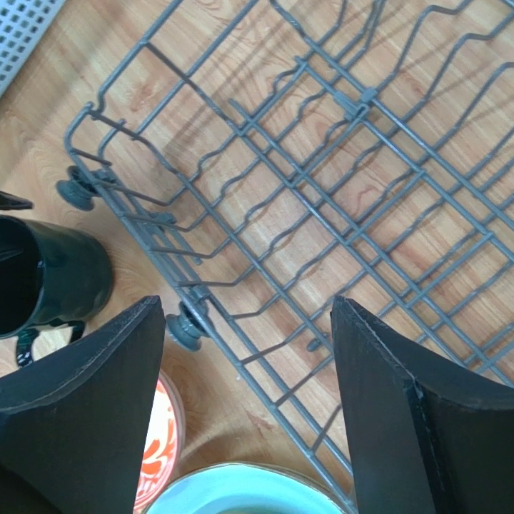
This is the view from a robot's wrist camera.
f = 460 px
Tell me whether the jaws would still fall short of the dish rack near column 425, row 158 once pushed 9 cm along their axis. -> Yes.
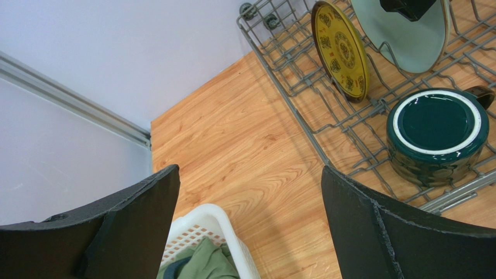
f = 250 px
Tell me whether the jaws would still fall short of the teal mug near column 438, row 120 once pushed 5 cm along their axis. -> Yes.
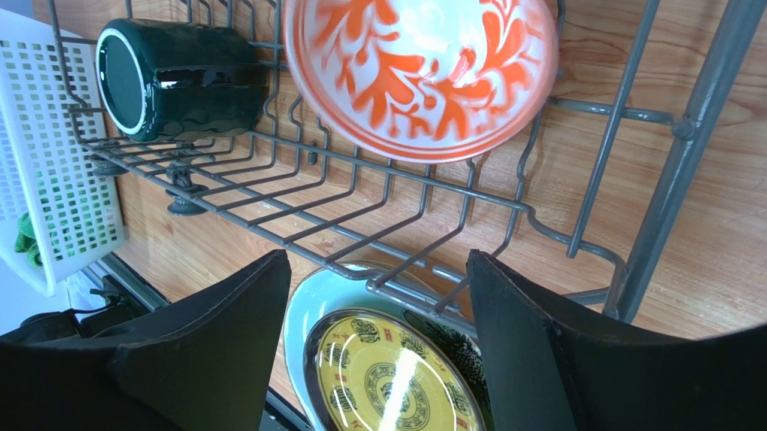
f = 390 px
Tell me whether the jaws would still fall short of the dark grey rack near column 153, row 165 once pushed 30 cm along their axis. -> No.
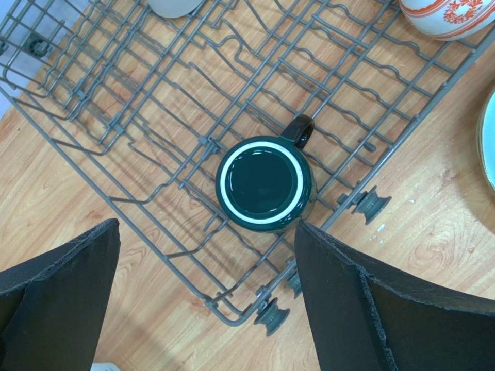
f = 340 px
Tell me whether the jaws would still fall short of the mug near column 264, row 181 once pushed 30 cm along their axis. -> No.
